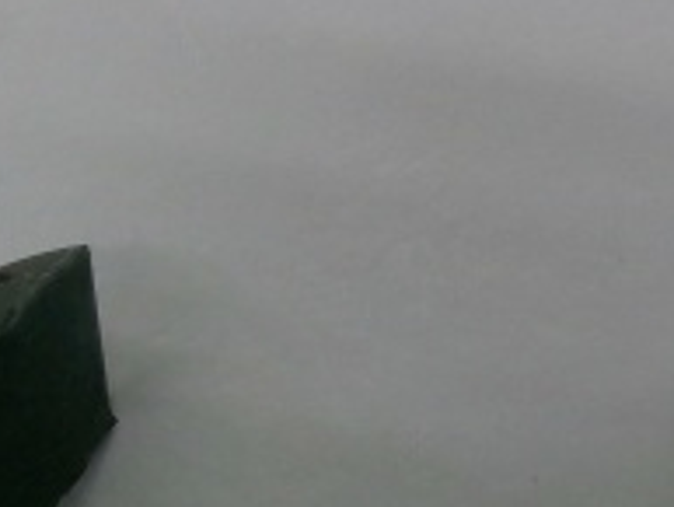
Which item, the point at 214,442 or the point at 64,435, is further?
the point at 214,442

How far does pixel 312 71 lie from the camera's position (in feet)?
0.495

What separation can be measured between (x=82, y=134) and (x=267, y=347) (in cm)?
5.6

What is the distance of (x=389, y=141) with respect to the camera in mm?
144

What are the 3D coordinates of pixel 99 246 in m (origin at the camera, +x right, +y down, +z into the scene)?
(-0.042, -0.001, 0.139)

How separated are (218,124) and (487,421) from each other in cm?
7.4

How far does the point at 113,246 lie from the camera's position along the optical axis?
13.9 cm

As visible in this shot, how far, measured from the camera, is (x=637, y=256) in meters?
0.134

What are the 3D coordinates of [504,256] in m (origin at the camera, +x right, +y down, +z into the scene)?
(0.030, 0.001, 0.135)

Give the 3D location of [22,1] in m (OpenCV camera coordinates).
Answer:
(-0.065, -0.053, 0.161)

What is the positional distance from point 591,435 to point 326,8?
0.098 m

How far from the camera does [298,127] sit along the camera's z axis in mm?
146

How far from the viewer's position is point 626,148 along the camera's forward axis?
14.2 centimetres

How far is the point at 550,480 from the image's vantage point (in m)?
0.120

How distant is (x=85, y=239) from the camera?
140 millimetres

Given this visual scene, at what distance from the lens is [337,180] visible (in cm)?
14.1

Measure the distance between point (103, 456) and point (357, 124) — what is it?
0.247 feet

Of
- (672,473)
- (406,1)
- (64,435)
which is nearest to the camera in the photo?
(64,435)

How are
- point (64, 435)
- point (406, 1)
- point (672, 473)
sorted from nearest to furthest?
1. point (64, 435)
2. point (672, 473)
3. point (406, 1)

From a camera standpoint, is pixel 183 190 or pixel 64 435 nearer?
pixel 64 435

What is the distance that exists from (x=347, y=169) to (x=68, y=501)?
7.3cm

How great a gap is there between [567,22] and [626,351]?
0.070 m

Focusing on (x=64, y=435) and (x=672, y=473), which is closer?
(x=64, y=435)
